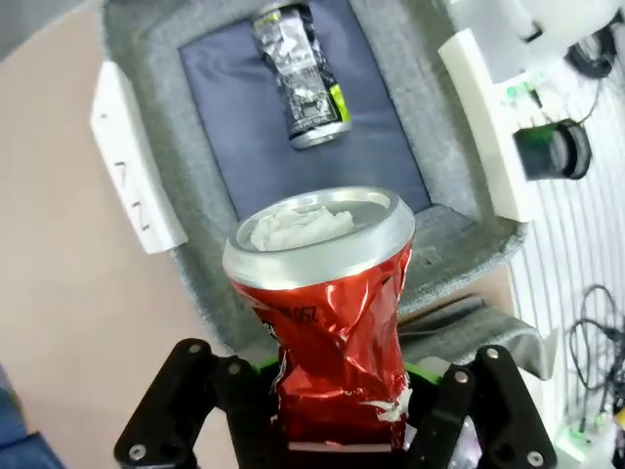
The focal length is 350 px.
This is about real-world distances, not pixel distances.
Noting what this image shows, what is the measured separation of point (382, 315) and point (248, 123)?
23.8 centimetres

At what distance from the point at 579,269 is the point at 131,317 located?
0.66 meters

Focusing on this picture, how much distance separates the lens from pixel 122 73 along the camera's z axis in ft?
0.62

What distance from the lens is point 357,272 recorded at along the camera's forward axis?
0.08m

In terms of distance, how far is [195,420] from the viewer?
0.10 m

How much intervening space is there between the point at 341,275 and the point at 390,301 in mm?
19

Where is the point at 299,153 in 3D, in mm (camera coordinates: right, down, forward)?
(-11, -72, 290)

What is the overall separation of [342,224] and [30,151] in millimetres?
361

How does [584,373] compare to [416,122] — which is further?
[584,373]

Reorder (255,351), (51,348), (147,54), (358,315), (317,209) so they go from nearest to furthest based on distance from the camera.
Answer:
1. (358,315)
2. (317,209)
3. (255,351)
4. (147,54)
5. (51,348)

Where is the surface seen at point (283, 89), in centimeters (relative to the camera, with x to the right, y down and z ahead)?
(-2.2, -11.3, 25.0)

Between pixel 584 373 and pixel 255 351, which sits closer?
pixel 255 351

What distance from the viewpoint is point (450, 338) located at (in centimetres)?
25.5

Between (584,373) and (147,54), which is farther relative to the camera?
(584,373)

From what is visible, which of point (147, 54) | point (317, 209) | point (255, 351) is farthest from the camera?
point (147, 54)

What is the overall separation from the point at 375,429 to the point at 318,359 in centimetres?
2.8

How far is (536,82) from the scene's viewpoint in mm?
372

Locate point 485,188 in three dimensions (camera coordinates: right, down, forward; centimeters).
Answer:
(13.4, -4.0, 25.0)

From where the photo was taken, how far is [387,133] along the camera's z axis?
29.1 cm

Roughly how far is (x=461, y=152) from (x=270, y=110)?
163 millimetres

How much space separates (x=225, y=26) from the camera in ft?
0.87

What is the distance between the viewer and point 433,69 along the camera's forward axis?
247 millimetres

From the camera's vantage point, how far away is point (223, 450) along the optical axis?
32.8 cm
